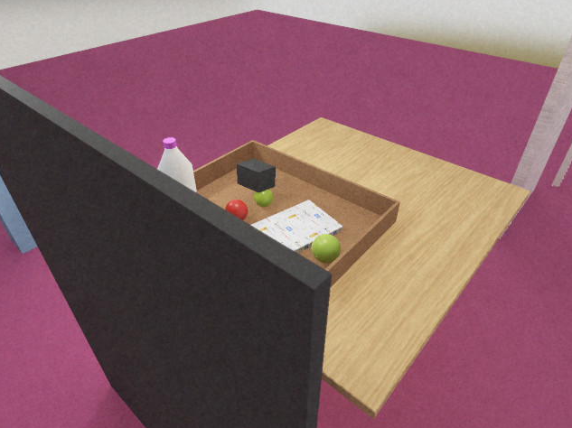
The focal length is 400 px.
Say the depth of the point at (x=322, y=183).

approximately 1.34 meters

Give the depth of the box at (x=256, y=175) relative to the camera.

approximately 1.20 meters

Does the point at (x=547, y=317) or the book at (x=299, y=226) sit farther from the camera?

the point at (x=547, y=317)

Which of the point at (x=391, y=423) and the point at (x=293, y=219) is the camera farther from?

the point at (x=391, y=423)

